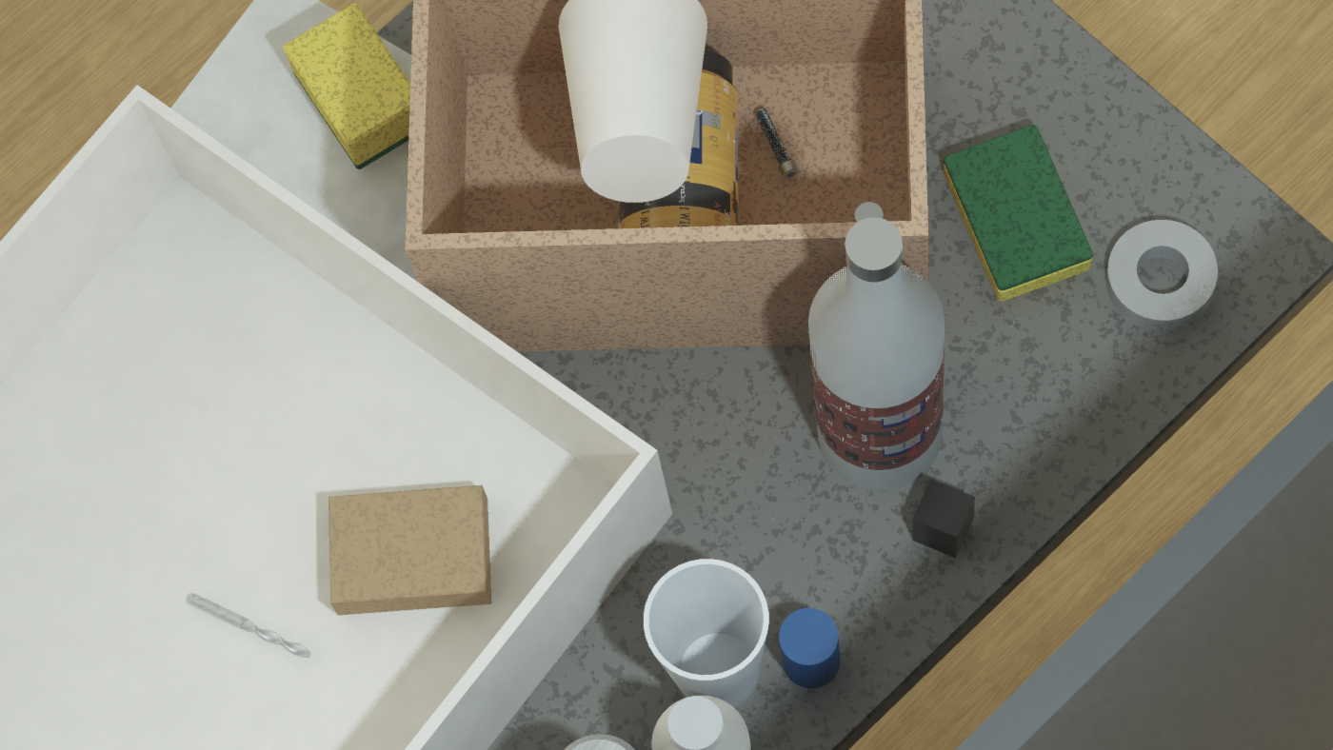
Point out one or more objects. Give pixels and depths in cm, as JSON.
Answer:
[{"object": "bolt", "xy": [777, 146], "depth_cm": 200.5}, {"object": "block", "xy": [943, 518], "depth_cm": 188.1}]

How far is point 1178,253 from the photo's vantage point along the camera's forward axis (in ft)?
6.422

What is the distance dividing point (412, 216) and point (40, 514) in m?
0.327

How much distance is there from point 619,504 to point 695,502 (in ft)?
0.404

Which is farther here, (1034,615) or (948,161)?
(1034,615)

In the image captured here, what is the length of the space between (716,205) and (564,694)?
0.310 metres

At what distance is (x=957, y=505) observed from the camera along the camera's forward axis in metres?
1.883

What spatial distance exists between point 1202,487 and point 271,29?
1.116 metres

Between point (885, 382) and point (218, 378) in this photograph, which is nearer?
point (885, 382)

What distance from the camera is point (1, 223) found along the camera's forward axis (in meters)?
3.024

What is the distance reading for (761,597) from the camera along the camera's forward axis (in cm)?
180.0

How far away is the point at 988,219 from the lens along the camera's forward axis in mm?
1964

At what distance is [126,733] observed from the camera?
191.3cm

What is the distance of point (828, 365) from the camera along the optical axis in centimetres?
176.4

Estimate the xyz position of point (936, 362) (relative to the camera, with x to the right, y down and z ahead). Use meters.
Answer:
(0.151, -0.007, 1.779)

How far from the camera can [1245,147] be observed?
295.7cm

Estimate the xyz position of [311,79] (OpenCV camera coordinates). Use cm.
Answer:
(-22.5, -18.7, 201.4)

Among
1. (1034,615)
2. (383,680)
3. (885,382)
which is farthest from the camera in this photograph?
(1034,615)
